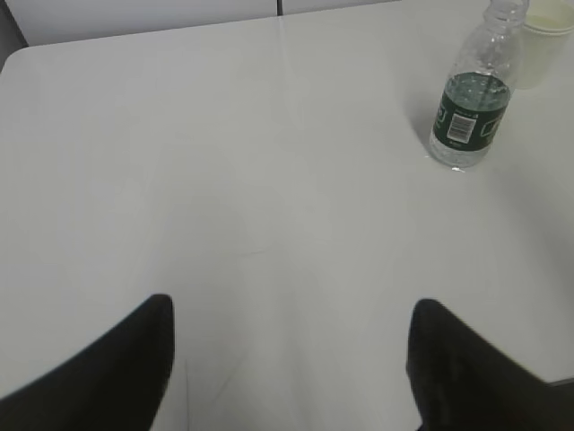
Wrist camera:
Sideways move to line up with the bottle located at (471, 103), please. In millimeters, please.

right 167 mm

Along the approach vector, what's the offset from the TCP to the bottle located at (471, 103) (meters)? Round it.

0.32 m

